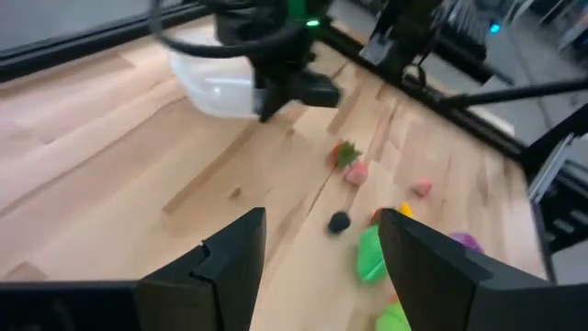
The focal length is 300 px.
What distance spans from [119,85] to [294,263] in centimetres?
31.0

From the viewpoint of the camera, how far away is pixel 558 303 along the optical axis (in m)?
0.041

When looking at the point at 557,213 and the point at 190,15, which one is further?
the point at 557,213

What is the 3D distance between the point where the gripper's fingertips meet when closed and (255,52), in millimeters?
223

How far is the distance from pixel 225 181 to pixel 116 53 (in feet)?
0.827

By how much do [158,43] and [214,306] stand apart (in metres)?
0.496

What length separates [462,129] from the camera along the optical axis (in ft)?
2.141

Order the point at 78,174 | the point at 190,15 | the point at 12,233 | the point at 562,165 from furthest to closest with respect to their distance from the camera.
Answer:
the point at 562,165, the point at 190,15, the point at 78,174, the point at 12,233

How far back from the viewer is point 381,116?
565 mm

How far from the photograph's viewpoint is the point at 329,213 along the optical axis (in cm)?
36.9

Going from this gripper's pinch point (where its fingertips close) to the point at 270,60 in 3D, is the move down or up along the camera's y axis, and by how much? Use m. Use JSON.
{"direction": "up", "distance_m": 0.130}

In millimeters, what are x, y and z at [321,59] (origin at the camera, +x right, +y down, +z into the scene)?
(50, -224, 607)

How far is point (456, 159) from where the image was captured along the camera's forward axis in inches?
22.30

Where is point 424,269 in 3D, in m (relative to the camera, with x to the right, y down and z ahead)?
(0.033, 0.026, 0.075)

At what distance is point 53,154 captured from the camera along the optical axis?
11.41 inches

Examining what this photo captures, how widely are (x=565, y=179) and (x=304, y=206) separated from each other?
0.627 m

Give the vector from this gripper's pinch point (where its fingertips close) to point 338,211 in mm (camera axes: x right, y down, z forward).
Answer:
(40, 33, 246)

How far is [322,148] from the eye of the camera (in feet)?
1.451

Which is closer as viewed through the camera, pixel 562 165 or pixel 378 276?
pixel 378 276

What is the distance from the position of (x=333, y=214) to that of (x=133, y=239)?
0.718 ft

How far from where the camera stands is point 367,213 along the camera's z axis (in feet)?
1.285

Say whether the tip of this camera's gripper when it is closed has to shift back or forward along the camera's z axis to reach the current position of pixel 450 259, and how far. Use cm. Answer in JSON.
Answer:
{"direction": "back", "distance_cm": 4.2}

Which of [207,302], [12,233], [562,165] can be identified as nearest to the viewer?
[207,302]

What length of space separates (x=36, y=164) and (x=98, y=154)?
51mm

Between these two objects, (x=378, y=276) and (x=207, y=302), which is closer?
(x=207, y=302)

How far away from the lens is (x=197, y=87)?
390mm

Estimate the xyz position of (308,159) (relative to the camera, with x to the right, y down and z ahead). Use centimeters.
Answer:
(1.6, -1.3, 41.6)
